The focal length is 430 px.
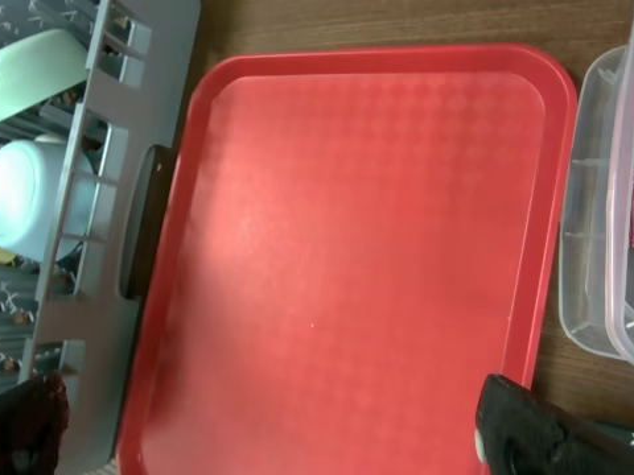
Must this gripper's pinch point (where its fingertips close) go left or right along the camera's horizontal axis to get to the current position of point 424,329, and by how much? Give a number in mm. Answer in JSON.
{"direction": "right", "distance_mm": 83}

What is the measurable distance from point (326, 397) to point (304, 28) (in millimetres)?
306

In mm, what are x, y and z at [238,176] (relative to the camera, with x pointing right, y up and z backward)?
(-70, 54, -371)

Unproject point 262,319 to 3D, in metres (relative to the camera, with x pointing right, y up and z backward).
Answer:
(-0.045, -0.067, -0.346)

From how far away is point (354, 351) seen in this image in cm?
31.8

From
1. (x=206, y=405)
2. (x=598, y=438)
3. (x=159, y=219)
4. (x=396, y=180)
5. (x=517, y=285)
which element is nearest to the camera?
(x=598, y=438)

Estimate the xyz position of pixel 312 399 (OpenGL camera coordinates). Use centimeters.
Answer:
(-0.4, -12.2, -32.3)

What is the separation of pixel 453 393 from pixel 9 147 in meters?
0.405

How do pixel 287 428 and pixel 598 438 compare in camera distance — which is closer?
pixel 598 438

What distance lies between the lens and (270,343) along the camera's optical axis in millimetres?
341

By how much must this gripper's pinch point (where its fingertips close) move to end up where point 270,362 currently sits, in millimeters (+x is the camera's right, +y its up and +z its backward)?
(-28, -65, -244)

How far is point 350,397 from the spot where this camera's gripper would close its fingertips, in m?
0.237

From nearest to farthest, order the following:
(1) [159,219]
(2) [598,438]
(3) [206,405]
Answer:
(2) [598,438] → (3) [206,405] → (1) [159,219]

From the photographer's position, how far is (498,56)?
30.6 cm

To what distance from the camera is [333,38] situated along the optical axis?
0.360 m

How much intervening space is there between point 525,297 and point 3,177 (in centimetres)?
41.8

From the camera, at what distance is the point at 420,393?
0.984 ft

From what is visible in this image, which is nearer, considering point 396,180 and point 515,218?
point 515,218

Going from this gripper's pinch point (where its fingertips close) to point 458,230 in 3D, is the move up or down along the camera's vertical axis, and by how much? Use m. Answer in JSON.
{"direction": "up", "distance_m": 0.039}

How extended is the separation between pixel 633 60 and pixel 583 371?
6.95 inches

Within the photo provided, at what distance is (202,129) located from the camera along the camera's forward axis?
15.29 inches

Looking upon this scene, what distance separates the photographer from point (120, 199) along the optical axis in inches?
14.00

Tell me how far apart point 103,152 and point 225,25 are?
0.560 ft

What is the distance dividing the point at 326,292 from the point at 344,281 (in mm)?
16

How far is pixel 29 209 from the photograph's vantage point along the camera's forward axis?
12.98 inches

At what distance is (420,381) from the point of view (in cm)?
30.1

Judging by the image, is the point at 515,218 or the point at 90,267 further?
the point at 90,267
